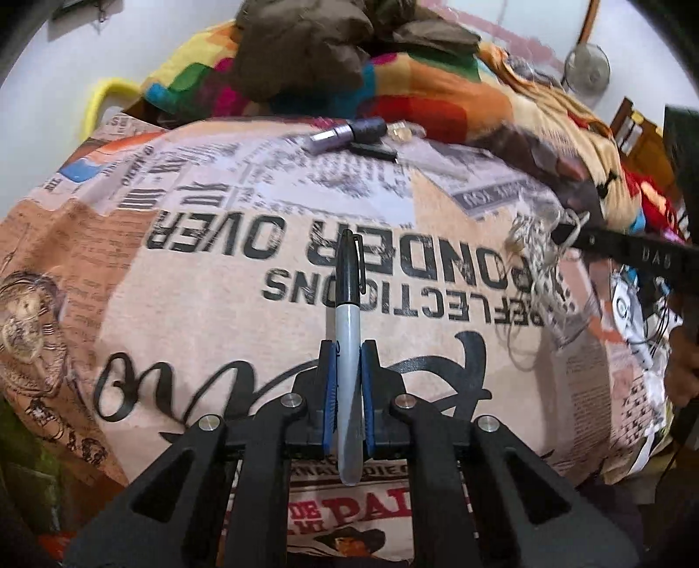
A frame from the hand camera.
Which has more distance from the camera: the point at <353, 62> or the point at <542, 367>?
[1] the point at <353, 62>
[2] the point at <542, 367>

1

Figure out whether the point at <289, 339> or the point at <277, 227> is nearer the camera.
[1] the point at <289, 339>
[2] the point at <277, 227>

1

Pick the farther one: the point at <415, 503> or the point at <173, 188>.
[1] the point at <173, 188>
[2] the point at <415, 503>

1

